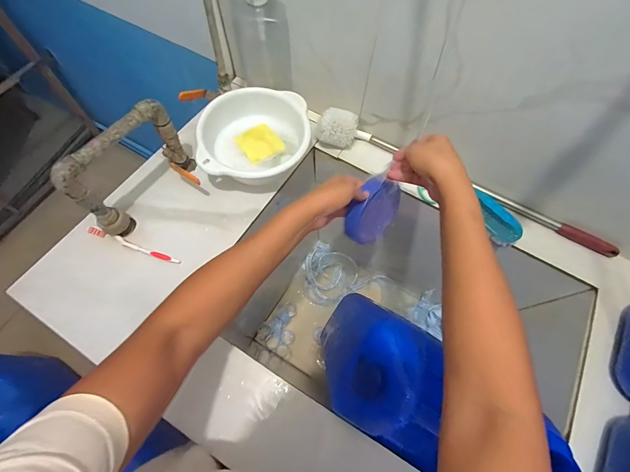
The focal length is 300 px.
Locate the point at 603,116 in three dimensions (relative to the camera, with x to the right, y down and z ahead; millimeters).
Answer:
(381, -158, 400)

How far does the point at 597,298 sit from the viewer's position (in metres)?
0.52

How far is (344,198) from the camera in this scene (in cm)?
41.3

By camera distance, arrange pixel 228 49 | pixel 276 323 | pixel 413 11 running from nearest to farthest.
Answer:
pixel 413 11 < pixel 228 49 < pixel 276 323

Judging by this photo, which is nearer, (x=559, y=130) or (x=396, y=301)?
(x=559, y=130)

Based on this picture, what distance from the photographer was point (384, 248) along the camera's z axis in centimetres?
93.5

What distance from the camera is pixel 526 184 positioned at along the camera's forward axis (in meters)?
0.54

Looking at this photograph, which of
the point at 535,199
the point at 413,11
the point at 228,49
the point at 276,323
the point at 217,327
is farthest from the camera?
the point at 276,323

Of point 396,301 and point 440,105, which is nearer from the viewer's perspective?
point 440,105

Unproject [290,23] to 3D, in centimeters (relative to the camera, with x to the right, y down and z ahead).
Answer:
(-4.3, -38.2, 54.3)

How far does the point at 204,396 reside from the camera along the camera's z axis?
44.7 centimetres

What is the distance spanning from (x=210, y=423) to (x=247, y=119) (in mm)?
525

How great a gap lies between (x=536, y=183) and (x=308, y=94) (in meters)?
0.47

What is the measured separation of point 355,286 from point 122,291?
23.95 inches

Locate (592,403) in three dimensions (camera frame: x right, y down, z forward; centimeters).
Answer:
(41.7, 25.2, 45.4)

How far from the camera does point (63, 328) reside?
53.0cm

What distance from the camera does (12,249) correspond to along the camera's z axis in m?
1.42

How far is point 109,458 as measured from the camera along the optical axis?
0.673 ft

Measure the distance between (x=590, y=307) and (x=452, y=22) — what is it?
0.52 metres

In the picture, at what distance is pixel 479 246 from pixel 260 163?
42.1cm

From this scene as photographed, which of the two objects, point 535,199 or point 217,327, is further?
point 535,199

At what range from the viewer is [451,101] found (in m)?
0.49

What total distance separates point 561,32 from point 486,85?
96 mm
